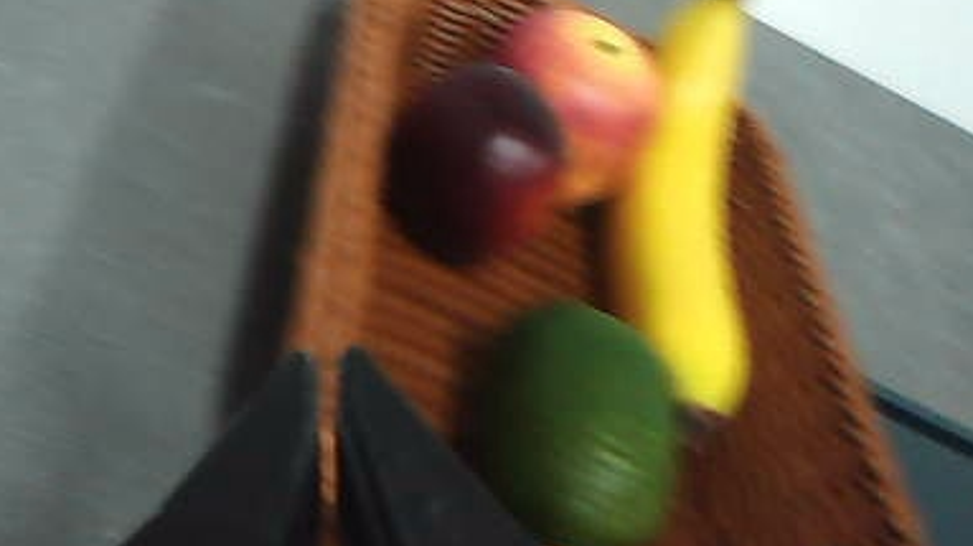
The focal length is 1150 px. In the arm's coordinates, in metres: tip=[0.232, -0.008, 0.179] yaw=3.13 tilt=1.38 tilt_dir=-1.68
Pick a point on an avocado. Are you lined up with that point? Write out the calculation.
Avocado: at (583, 425)
Going straight down, the gripper lands: below the image
Gap right in the image ≈ 0.122 m
Gap up in the image ≈ 0.121 m
Image right, in the arm's axes = (cos(yaw), sin(yaw)) = (cos(3.13), sin(3.13)) = (-1.000, 0.012)
Image up, in the arm's axes = (-sin(yaw), cos(yaw)) = (-0.012, -1.000)
Move = gap right × image right + gap up × image up = 0.122 × (-1.000, 0.012) + 0.121 × (-0.012, -1.000) = (-0.123, -0.120) m
New position = tip + move = (0.232, -0.008) + (-0.123, -0.120) = (0.109, -0.128) m
Distance to move = √((-0.123)² + (-0.120)²) = 0.172 m
Lined up (within 0.02 m)? 0.172 ≥ 0.02, so no
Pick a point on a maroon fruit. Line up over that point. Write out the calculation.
Maroon fruit: at (476, 158)
Going straight down, the gripper lands: below the image
Gap right in the image ≈ 0.097 m
Gap up in the image ≈ 0.214 m
Image right, in the arm's axes = (cos(yaw), sin(yaw)) = (cos(3.13), sin(3.13)) = (-1.000, 0.012)
Image up, in the arm's axes = (-sin(yaw), cos(yaw)) = (-0.012, -1.000)
Move = gap right × image right + gap up × image up = 0.097 × (-1.000, 0.012) + 0.214 × (-0.012, -1.000) = (-0.100, -0.213) m
New position = tip + move = (0.232, -0.008) + (-0.100, -0.213) = (0.132, -0.221) m
Distance to move = √((-0.100)² + (-0.213)²) = 0.235 m
Lined up before moving (within 0.02 m)? 0.235 ≥ 0.02, so no
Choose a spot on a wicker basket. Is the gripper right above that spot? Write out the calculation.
Wicker basket: at (821, 516)
Going straight down, the gripper lands: below the image
Gap right in the image ≈ 0.215 m
Gap up in the image ≈ 0.134 m
Image right, in the arm's axes = (cos(yaw), sin(yaw)) = (cos(3.13), sin(3.13)) = (-1.000, 0.012)
Image up, in the arm's axes = (-sin(yaw), cos(yaw)) = (-0.012, -1.000)
Move = gap right × image right + gap up × image up = 0.215 × (-1.000, 0.012) + 0.134 × (-0.012, -1.000) = (-0.217, -0.131) m
New position = tip + move = (0.232, -0.008) + (-0.217, -0.131) = (0.015, -0.139) m
Distance to move = √((-0.217)² + (-0.131)²) = 0.253 m
Lined up (within 0.02 m)? 0.253 ≥ 0.02, so no
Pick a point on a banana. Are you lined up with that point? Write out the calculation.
Banana: at (682, 206)
Going straight down, the gripper lands: below the image
Gap right in the image ≈ 0.188 m
Gap up in the image ≈ 0.246 m
Image right, in the arm's axes = (cos(yaw), sin(yaw)) = (cos(3.13), sin(3.13)) = (-1.000, 0.012)
Image up, in the arm's axes = (-sin(yaw), cos(yaw)) = (-0.012, -1.000)
Move = gap right × image right + gap up × image up = 0.188 × (-1.000, 0.012) + 0.246 × (-0.012, -1.000) = (-0.191, -0.244) m
New position = tip + move = (0.232, -0.008) + (-0.191, -0.244) = (0.041, -0.252) m
Distance to move = √((-0.191)² + (-0.244)²) = 0.310 m
Lined up (within 0.02 m)? 0.310 ≥ 0.02, so no
